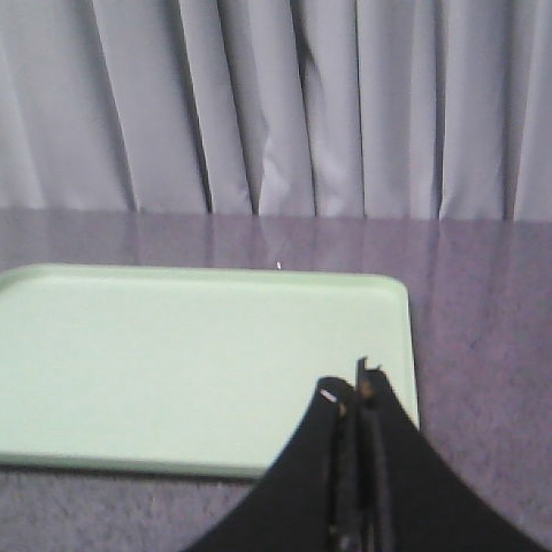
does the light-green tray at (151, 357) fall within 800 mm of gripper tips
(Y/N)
Y.
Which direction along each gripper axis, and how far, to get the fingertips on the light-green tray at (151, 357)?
143 mm left / 137 mm down / 262 mm forward.
